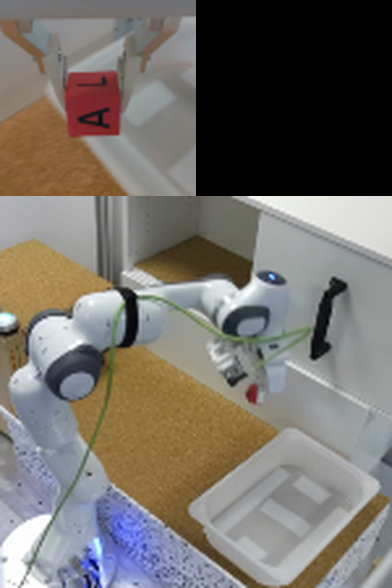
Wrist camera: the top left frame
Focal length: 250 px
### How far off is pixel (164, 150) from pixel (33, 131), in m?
Best guess: 0.203 m.

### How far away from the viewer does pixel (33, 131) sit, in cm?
The camera is 39.4 cm from pixel (33, 131).

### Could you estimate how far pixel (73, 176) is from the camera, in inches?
It's 13.8 in away.

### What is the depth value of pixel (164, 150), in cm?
34.7 cm, roughly.

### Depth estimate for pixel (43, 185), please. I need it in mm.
I'd say 344 mm.

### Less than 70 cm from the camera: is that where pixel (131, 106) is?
Yep

